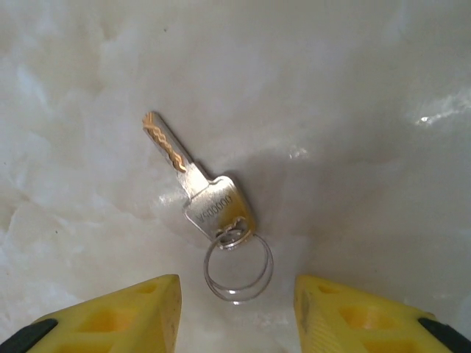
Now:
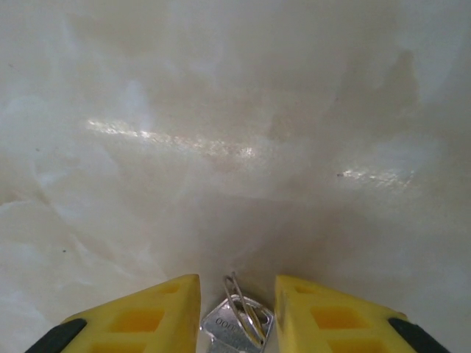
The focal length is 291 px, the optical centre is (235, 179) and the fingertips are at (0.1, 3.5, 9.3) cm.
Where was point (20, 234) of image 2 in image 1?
[30, 236]
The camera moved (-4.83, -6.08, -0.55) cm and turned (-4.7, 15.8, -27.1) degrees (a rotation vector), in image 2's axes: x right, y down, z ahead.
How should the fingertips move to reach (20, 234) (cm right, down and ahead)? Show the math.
Match in image 1: (30, 236)
Lens distortion: small
Corrected for the turn = (30, 236) rotated by (4.7, -15.8, 27.1) degrees = (-121, 74)
Disparity in y = 74 - 234 = -160 px
Pixels from centre = 74 - 179 = -105 px
Depth = (focal length * move down - pixels from centre * move ahead) / disparity = (291 * (-6.08) - (-105) * (-0.55)) / (-160) = (-1769.28 - 57.75) / (-160) = -1827.03 / (-160) = 11.4 cm
Right of the camera = (x - centre x) * depth / focal length = (20 - 235) * 11.4 / 291 = -8.4 cm
Down from the camera = (y - centre y) * depth / focal length = (234 - 179) * 11.4 / 291 = 2.2 cm
From the fingertips = (right, down, depth) - fingertips = (-8.4, 2.2, 11.4) - (0.1, 3.5, 9.3) = (-8.5, -1.3, 2.1) cm
Between the fingers? no
